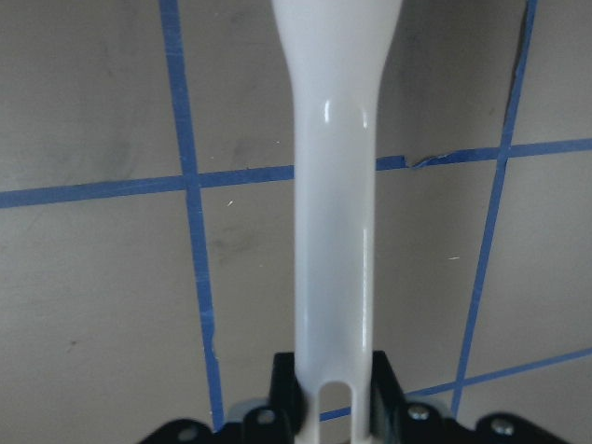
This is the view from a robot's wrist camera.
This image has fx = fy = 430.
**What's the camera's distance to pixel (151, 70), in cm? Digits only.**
24.9

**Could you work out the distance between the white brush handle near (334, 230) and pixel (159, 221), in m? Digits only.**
0.189

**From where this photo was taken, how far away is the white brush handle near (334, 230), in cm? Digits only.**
12.7

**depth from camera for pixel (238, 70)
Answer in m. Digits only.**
0.261

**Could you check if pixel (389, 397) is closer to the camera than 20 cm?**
Yes

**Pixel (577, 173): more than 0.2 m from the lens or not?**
Yes

